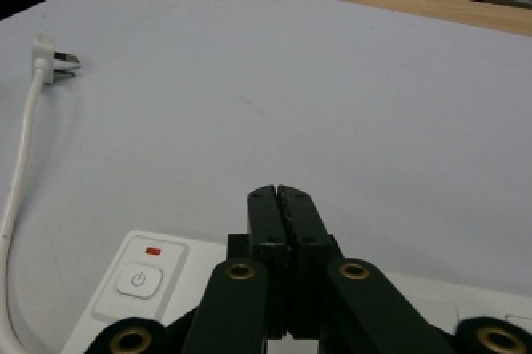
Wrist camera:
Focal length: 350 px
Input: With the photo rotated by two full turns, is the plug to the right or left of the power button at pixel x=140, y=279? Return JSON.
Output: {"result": "left"}
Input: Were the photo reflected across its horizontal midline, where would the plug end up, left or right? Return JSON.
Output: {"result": "left"}
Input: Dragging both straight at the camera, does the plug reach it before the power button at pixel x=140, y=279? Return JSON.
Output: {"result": "no"}
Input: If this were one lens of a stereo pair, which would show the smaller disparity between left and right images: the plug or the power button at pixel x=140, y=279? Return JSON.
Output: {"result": "the plug"}
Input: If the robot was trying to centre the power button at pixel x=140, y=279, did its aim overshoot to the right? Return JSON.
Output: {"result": "yes"}
